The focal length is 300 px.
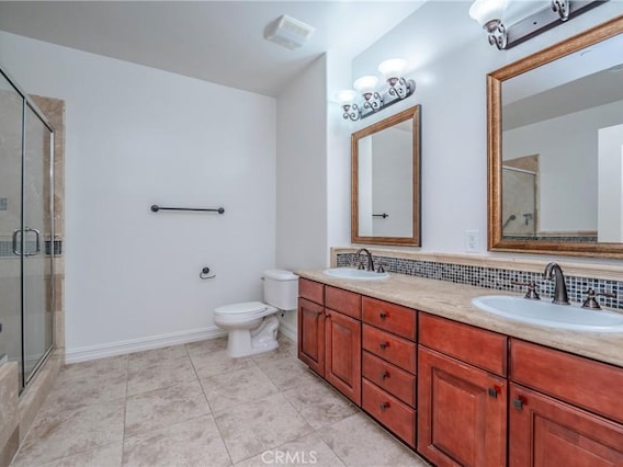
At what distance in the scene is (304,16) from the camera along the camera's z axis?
6.71 ft

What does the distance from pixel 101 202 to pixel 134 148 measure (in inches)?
21.0

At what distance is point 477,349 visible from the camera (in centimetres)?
107

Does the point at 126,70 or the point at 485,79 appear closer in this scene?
the point at 485,79

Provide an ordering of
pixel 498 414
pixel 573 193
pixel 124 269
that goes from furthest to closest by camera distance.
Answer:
1. pixel 124 269
2. pixel 573 193
3. pixel 498 414

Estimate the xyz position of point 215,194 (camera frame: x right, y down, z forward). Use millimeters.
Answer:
(-943, -383, 2977)

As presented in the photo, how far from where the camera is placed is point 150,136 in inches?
106

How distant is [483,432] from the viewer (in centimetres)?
105

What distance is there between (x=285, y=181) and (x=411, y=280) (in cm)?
173

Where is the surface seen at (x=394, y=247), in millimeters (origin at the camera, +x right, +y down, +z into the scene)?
(587, 98, 2130)

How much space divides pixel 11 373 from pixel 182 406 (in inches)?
33.3

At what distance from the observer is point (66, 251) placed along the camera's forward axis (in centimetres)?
239

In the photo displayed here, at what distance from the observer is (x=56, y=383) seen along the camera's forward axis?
2078 mm

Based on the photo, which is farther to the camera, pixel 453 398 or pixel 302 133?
pixel 302 133

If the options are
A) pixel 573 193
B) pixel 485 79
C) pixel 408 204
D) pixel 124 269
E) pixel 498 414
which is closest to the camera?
pixel 498 414

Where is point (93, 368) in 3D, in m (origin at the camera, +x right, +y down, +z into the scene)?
(-1.66, 1.03, 2.30)

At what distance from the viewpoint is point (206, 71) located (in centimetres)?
274

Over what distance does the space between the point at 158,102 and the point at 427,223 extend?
2519 millimetres

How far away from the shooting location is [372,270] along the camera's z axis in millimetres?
2164

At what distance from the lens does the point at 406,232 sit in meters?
2.04

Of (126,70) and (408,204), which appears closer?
(408,204)

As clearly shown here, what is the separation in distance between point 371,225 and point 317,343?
965mm

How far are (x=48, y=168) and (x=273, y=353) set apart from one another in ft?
7.50
